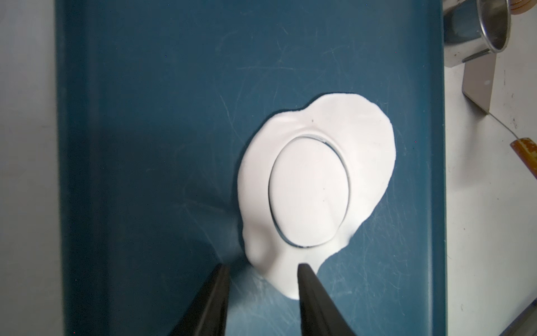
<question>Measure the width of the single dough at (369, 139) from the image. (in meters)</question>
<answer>It measures about 0.135m.</answer>
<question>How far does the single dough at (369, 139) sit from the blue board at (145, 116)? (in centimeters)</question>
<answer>My estimate is 14.4cm.</answer>
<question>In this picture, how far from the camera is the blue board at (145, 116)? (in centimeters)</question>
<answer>Somewhere near 8.8cm.</answer>
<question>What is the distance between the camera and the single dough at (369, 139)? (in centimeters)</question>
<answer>Roughly 14.1cm.</answer>
